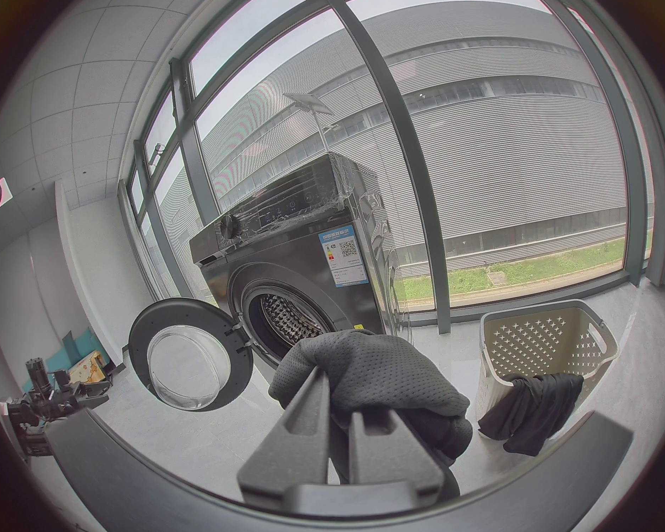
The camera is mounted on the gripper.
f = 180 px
**How far back from the lens is the spot at pixel 469,272?
a: 155.5 centimeters b: 81.7 centimeters**
b

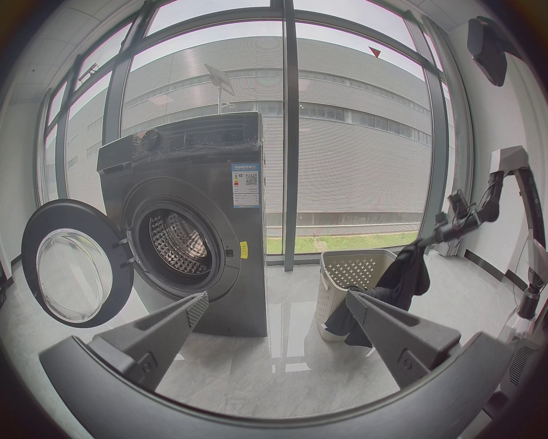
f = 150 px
**How far back from the lens is the spot at pixel 246,286?
a: 21.1 centimeters b: 44.9 centimeters**
b

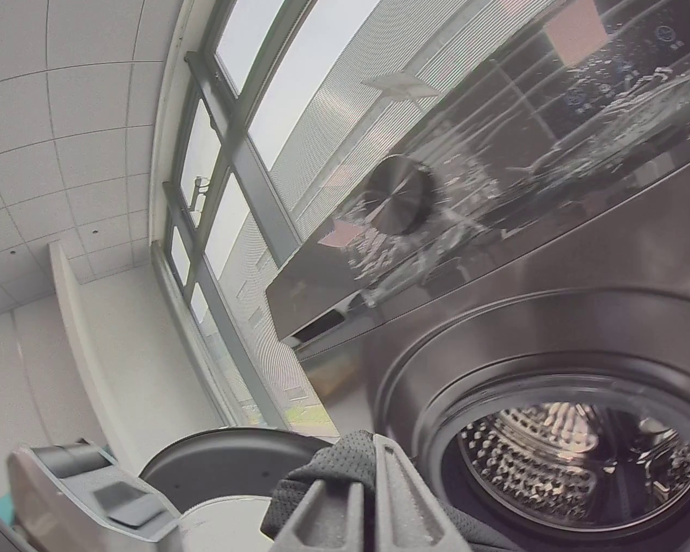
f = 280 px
**How far back from the lens is the spot at pixel 579,370?
a: 15.1 centimeters b: 5.3 centimeters c: 9.0 centimeters**
a

